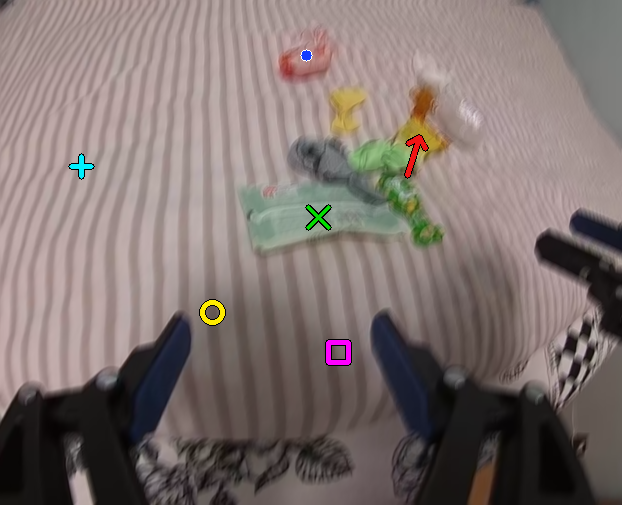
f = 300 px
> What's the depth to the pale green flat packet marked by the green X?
Somewhere near 26.2 centimetres.
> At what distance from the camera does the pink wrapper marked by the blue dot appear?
About 33.0 centimetres.
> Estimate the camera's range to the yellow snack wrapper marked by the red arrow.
Approximately 34.2 centimetres.
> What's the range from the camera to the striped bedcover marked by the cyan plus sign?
Roughly 25.5 centimetres from the viewpoint.
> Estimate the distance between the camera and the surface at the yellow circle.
Maybe 22.5 centimetres.
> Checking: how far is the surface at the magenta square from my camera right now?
The surface at the magenta square sits about 23.5 centimetres away.
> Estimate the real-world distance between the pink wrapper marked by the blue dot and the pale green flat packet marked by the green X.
Around 23.3 centimetres, point to point.
